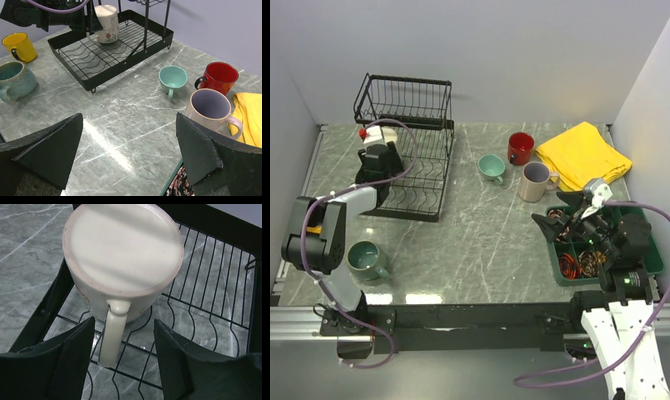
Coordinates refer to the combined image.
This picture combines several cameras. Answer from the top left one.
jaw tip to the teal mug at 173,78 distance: 16 inches
